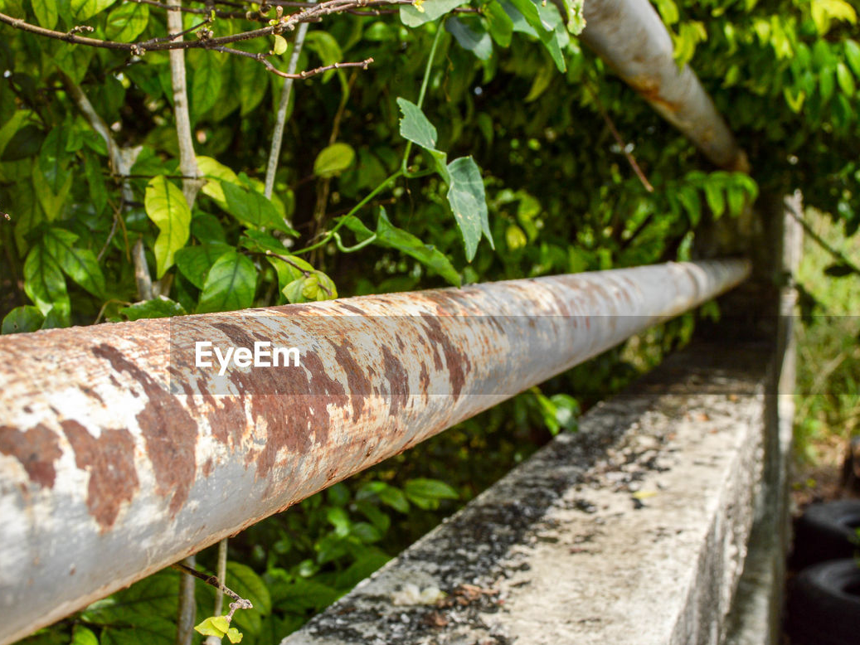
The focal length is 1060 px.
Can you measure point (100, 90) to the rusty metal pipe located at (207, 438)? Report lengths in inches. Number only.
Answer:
21.7
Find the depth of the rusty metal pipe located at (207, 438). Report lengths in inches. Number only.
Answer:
18.2
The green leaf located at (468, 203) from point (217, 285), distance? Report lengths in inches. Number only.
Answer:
8.0
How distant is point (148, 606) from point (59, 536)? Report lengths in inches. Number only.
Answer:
19.7
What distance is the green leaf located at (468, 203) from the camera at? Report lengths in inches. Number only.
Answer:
31.7
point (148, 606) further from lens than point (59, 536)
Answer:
Yes.
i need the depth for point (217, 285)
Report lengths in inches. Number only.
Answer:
29.9
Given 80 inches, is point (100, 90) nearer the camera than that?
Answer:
Yes.
